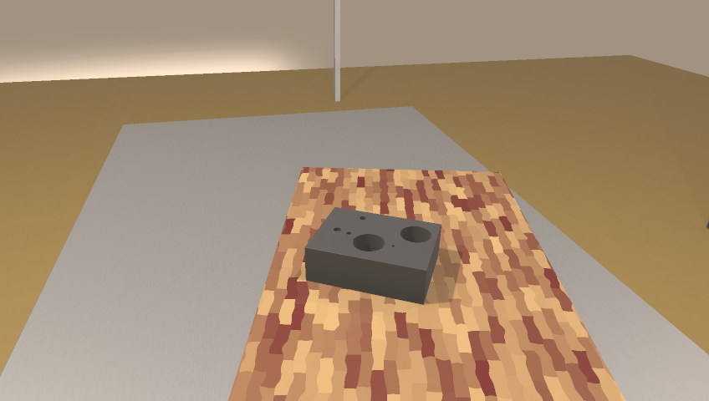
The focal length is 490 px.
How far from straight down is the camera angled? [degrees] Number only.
62
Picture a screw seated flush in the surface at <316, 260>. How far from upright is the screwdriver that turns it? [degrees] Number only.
90
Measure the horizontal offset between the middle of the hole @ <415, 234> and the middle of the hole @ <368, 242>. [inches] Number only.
3
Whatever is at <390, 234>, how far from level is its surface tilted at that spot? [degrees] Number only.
0
